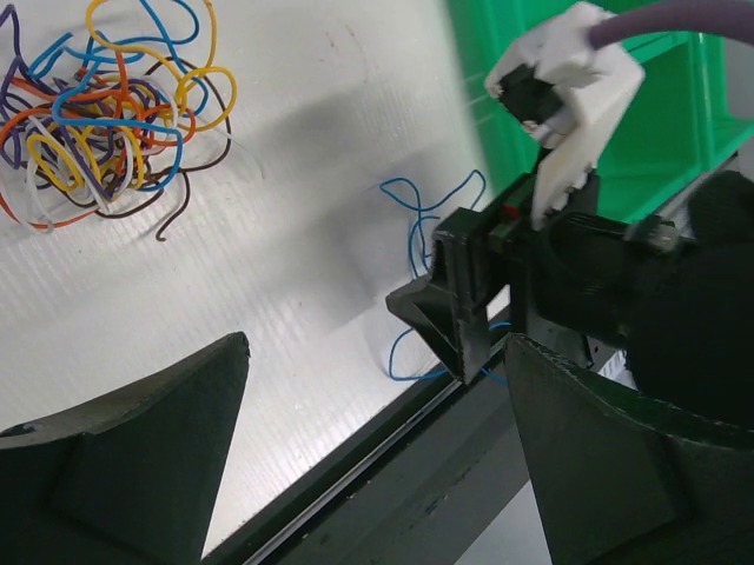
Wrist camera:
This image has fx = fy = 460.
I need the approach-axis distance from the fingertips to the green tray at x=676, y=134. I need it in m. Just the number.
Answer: 0.274
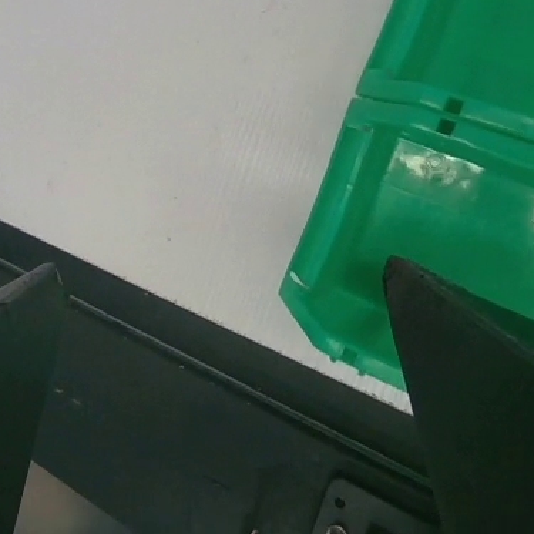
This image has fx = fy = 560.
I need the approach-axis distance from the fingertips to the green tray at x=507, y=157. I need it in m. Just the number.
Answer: 0.079
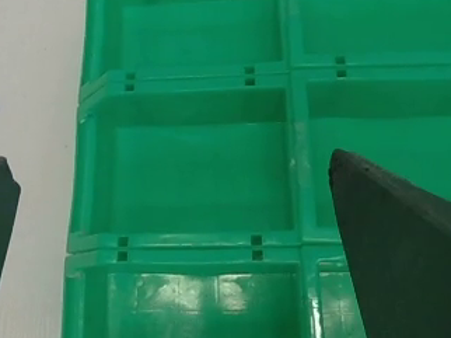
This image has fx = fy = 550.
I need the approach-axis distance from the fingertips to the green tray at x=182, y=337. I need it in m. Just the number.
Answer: 0.041
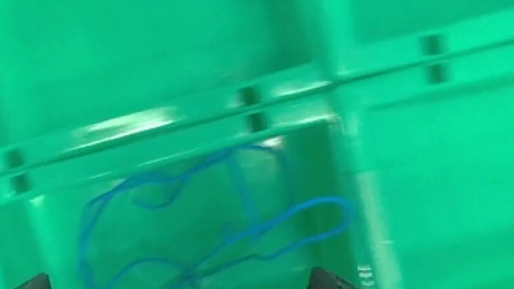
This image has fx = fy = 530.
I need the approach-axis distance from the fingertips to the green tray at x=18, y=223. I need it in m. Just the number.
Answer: 0.081
